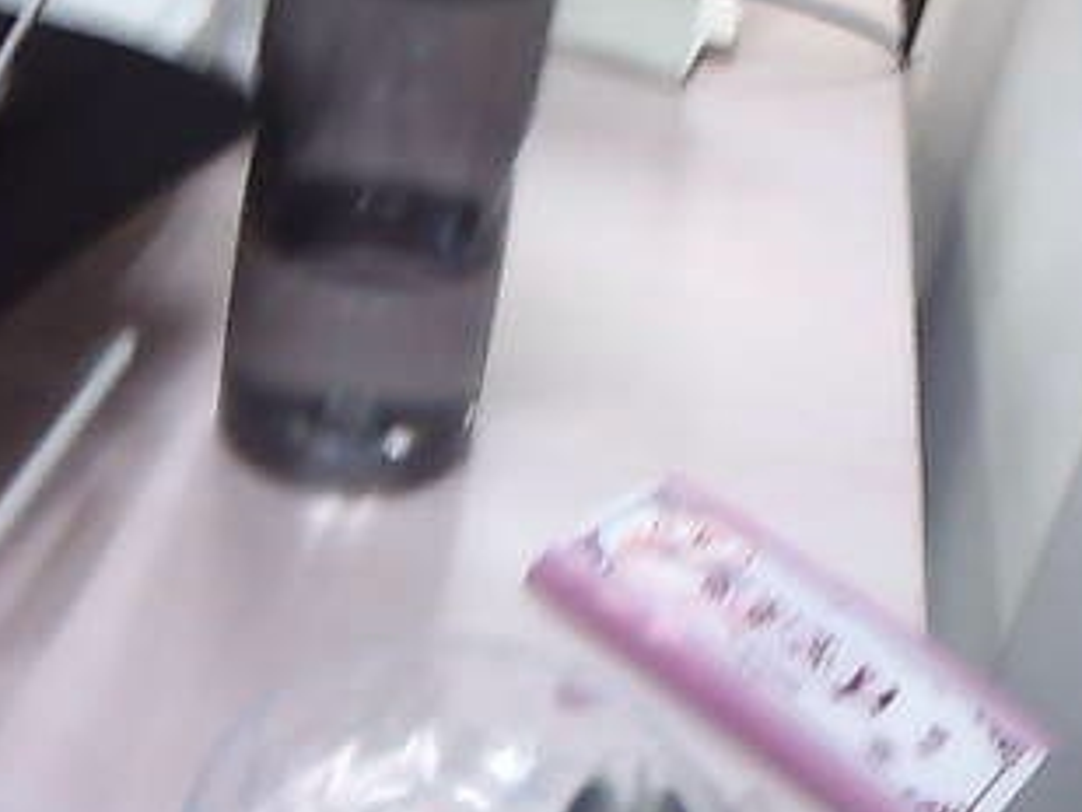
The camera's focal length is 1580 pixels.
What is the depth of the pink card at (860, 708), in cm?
39.7
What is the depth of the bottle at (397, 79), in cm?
37.1
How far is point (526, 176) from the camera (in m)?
0.573
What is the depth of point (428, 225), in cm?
39.8
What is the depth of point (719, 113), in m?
0.655
